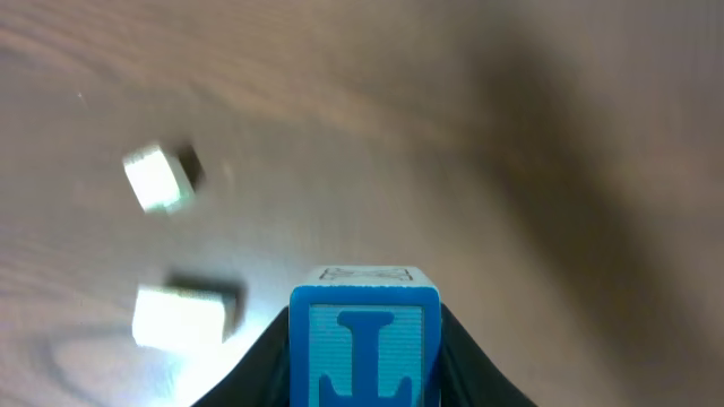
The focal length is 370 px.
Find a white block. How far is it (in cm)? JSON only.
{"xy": [179, 315], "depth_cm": 25.4}
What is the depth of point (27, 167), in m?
0.291
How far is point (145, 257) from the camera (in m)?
0.287
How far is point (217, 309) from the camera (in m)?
0.256
